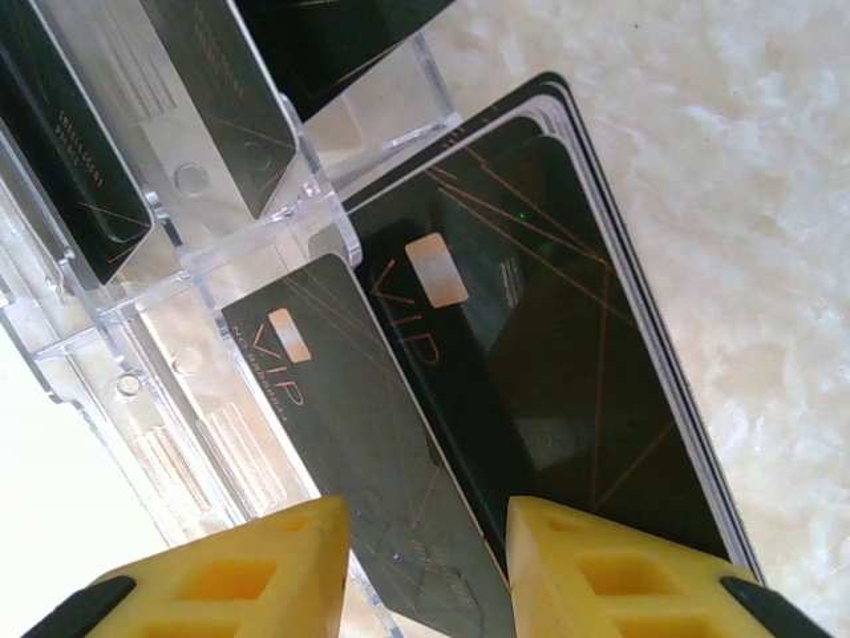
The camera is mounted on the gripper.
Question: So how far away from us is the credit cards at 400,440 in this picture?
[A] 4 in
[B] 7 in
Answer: A

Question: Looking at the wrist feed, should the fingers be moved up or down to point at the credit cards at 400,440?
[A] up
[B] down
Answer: A

